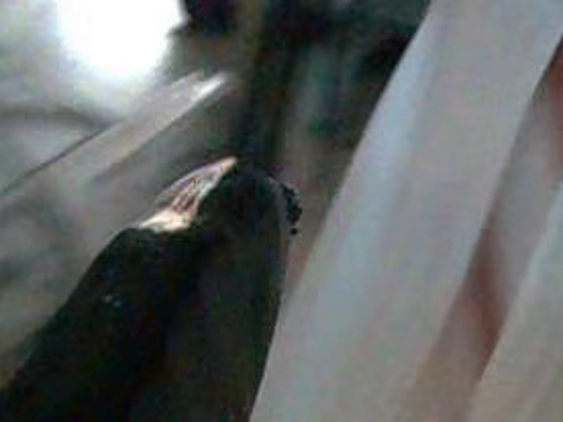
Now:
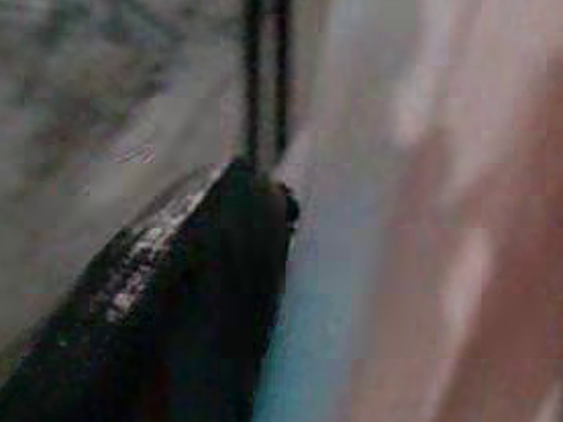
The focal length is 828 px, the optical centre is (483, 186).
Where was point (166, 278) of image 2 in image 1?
on the gripper
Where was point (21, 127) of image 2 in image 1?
out of view
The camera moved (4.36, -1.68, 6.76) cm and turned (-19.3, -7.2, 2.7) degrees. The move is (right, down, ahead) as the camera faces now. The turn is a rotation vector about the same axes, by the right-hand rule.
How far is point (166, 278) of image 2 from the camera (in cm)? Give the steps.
In image 1: it moves with the camera, so can't triangulate
Estimated depth ~ 6.9 cm
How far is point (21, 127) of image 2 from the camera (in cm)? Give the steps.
In image 1: out of view, so can't triangulate
Estimated depth ~ 87.7 cm
